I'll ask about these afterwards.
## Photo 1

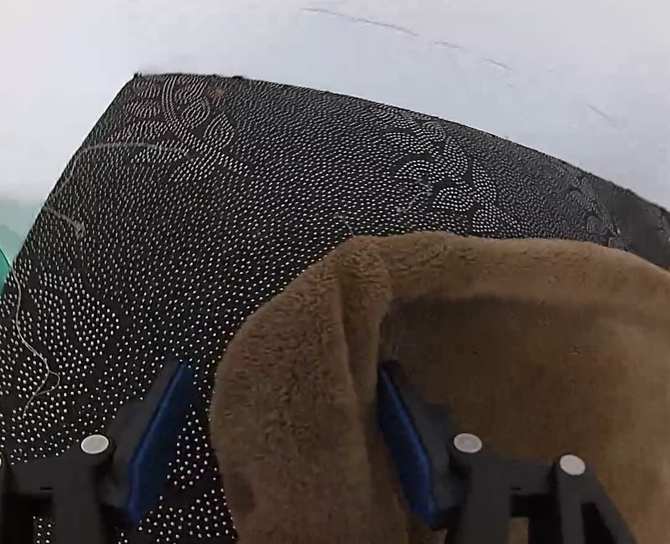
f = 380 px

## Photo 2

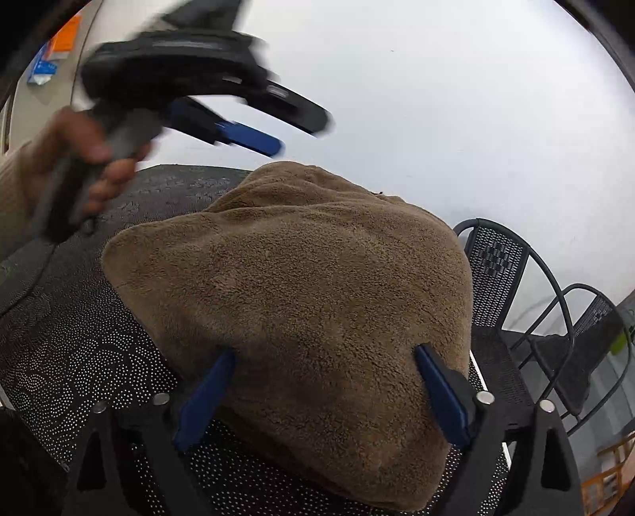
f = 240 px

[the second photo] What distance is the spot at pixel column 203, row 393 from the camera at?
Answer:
7.4 centimeters.
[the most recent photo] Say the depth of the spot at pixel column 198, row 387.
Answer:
7.4 centimeters.
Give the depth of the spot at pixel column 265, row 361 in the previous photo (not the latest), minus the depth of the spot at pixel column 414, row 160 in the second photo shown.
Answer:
-57.7 centimeters.
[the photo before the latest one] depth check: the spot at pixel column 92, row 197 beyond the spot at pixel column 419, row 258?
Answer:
Yes.
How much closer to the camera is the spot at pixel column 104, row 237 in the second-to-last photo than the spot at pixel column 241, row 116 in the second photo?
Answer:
53.1 centimeters.
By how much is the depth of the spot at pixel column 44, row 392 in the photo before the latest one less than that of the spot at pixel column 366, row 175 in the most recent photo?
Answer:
62.2 centimeters.
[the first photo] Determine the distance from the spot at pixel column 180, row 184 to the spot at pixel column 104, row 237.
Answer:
4.2 centimeters.
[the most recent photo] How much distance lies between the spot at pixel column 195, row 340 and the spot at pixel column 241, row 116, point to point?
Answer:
80.7 centimeters.
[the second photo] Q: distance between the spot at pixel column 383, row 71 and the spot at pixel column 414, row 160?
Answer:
30.7 centimeters.
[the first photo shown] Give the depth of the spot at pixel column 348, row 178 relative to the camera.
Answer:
18.2 centimeters.
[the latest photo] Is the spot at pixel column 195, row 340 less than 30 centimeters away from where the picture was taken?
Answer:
Yes.
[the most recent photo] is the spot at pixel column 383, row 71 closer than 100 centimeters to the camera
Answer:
Yes.
